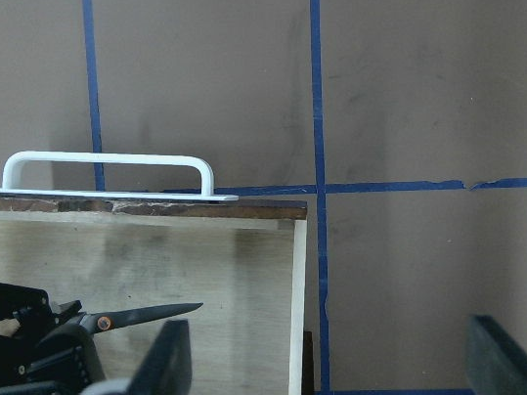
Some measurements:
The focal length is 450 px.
[request] lateral offset of the drawer at (x=173, y=258) from the gripper fingers in millimetres?
[reply] 112 mm to the left
[request] How far forward along the tool axis does the drawer at (x=173, y=258) sit relative to the gripper's fingertips in millimetres?
[reply] 218 mm
